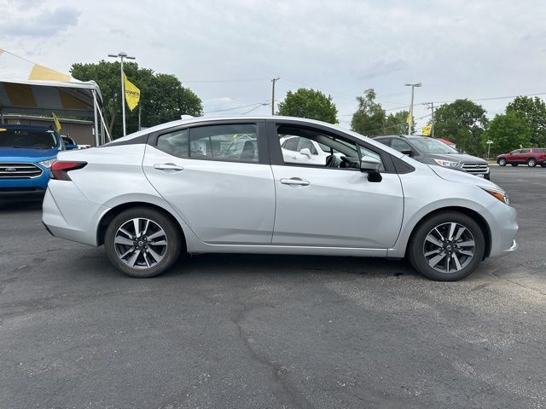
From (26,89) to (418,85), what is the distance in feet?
144

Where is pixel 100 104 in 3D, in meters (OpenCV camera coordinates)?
(-5.79, -3.36, 13.76)

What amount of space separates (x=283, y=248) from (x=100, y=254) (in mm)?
2440

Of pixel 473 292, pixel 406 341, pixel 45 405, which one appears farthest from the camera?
pixel 473 292

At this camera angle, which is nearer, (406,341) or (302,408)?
(302,408)

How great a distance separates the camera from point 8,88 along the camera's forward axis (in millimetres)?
12969

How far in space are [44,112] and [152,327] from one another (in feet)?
53.4

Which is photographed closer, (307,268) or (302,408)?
(302,408)

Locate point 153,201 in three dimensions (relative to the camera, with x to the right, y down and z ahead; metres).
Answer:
(-1.17, -0.03, 4.02)

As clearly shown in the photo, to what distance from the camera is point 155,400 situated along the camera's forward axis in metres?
2.24

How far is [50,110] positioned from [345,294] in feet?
51.2

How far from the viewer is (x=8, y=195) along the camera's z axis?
7.93 m

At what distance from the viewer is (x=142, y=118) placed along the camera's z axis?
213 ft

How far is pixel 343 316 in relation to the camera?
131 inches

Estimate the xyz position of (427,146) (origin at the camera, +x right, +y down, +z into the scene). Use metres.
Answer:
(4.22, -1.57, 11.20)

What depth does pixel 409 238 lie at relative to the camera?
4.14m

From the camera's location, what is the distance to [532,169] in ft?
94.6

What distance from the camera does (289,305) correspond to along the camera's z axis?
3.54 meters

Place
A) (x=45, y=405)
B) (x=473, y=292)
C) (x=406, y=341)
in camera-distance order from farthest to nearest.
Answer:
(x=473, y=292) → (x=406, y=341) → (x=45, y=405)

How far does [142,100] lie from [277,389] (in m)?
63.4

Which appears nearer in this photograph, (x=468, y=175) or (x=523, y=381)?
(x=523, y=381)

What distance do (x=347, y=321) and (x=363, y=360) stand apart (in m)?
0.57

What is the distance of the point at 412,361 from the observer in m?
2.66
